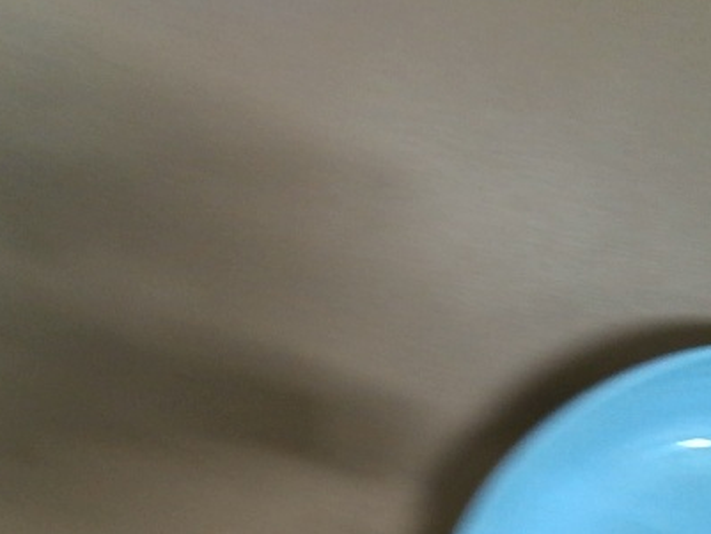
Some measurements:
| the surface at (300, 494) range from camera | 22 cm |
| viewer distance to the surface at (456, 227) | 22 cm |
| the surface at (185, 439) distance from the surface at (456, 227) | 11 cm |
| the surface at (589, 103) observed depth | 22 cm |
